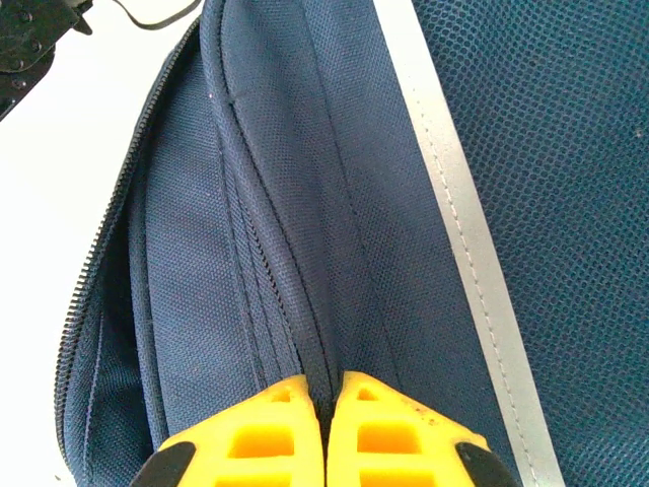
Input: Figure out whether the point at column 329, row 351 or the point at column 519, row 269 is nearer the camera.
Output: The point at column 329, row 351
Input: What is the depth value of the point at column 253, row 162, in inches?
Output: ~3.4 inches
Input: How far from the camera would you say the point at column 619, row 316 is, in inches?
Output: ~4.3 inches
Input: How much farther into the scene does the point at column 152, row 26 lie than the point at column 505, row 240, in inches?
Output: ~10.7 inches
